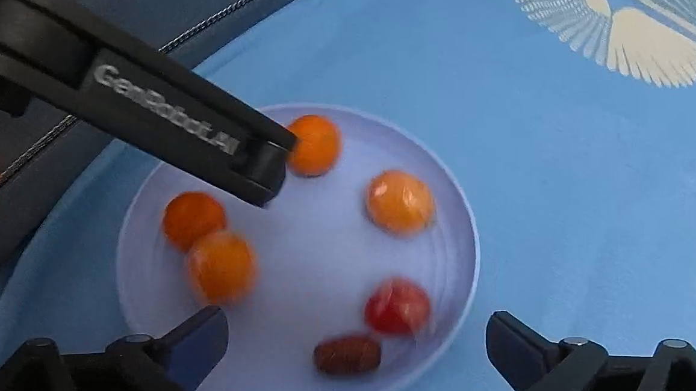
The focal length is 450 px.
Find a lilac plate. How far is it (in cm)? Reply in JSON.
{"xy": [452, 191], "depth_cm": 25.8}
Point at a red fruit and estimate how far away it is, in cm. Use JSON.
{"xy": [398, 307], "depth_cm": 21.7}
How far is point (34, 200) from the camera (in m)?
0.23
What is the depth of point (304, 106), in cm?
29.2
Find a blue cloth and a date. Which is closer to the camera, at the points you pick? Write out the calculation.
Blue cloth: pixel (572, 179), depth ≈ 30.1 cm
Date: pixel (348, 355), depth ≈ 20.7 cm
Comparison: 20.7 < 30.1
Closer: date
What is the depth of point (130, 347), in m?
0.09
